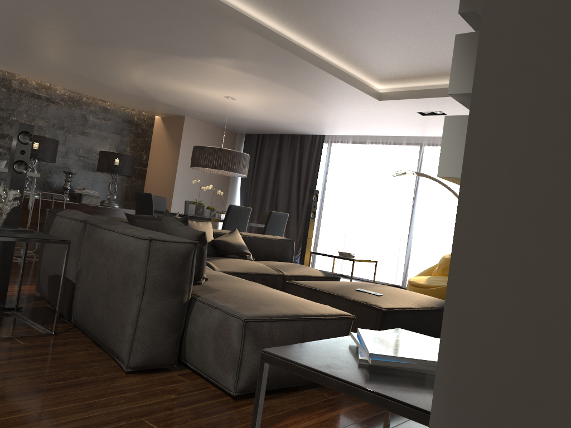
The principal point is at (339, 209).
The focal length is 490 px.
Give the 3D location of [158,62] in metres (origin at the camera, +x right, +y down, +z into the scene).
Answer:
(-2.14, -1.73, 5.80)

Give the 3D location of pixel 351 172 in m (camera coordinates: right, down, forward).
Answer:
(0.21, -0.68, 9.03)

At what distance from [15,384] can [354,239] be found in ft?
22.9

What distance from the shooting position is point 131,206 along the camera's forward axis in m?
9.27

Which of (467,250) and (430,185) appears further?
(430,185)

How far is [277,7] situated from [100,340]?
3048 millimetres

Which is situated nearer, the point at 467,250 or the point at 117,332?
the point at 467,250

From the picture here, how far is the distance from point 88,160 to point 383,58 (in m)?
5.97

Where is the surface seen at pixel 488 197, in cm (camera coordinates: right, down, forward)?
(18, -1, 58)

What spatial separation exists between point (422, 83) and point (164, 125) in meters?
5.54

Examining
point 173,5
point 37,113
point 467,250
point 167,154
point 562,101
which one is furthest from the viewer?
point 167,154

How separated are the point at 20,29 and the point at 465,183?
619cm

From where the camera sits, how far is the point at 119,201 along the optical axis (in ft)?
29.8

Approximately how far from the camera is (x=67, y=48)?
5744 millimetres

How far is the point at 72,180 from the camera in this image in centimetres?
839

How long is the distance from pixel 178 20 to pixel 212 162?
2475mm

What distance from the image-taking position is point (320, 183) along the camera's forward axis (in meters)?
9.30

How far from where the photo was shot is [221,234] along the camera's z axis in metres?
4.77

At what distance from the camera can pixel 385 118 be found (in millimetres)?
7020

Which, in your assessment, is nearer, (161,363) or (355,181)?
(161,363)

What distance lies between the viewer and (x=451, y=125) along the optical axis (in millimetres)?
1048

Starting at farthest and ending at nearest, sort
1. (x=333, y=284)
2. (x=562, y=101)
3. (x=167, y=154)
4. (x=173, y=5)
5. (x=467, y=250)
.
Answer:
(x=167, y=154) → (x=173, y=5) → (x=333, y=284) → (x=467, y=250) → (x=562, y=101)

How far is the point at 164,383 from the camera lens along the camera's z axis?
7.69ft
